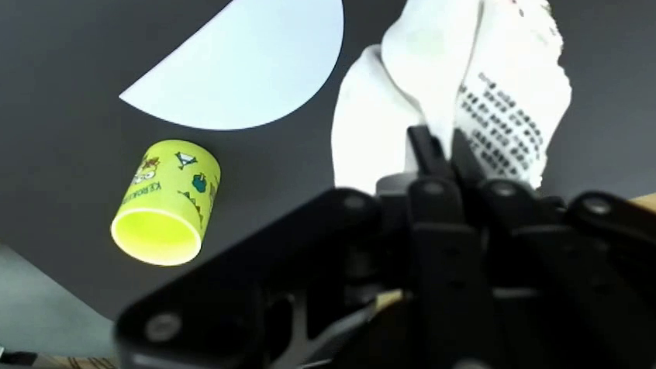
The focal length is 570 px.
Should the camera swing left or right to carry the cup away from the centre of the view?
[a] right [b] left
a
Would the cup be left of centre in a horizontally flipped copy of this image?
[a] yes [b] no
b
